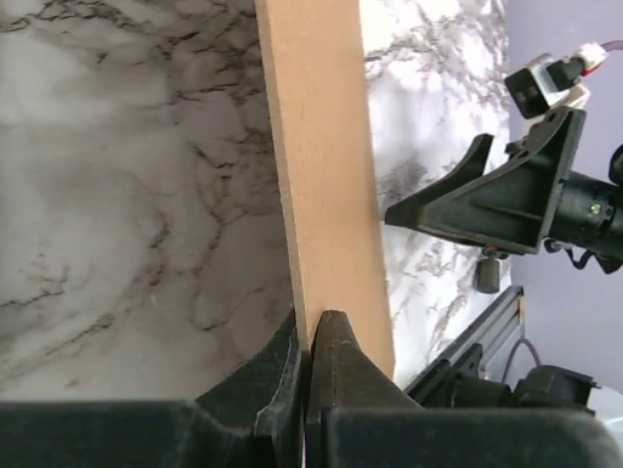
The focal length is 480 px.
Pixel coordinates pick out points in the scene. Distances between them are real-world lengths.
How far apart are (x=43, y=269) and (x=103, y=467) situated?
7.61 inches

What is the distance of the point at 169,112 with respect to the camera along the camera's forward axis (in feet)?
0.801

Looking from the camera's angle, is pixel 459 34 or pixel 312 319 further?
pixel 459 34

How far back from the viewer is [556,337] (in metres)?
0.754

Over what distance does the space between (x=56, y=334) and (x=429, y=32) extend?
0.428 m

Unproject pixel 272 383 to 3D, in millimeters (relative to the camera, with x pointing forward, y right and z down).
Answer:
(86, -7, 27)

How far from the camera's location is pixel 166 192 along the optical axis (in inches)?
9.61

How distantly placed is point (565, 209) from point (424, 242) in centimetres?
16.6

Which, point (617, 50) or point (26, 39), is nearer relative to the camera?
point (26, 39)

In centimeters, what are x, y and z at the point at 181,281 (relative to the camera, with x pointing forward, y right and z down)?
(25.1, -6.8, 2.5)

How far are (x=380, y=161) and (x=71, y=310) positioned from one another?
10.79 inches

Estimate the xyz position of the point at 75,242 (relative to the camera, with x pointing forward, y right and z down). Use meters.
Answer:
(0.209, -0.101, 0.004)

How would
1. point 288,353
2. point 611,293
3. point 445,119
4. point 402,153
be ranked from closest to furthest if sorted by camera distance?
1. point 288,353
2. point 402,153
3. point 445,119
4. point 611,293

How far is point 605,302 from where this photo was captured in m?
0.700

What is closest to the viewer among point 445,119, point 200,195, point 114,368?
point 114,368

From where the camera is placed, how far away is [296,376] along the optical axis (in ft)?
0.301

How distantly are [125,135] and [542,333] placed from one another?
750 mm

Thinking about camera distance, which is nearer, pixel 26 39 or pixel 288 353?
pixel 288 353

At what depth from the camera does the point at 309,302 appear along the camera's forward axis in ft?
0.388

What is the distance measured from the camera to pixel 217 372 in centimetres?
27.2

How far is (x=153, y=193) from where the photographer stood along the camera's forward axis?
238 mm

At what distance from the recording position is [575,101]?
14.22 inches

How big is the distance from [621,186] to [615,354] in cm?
49.7
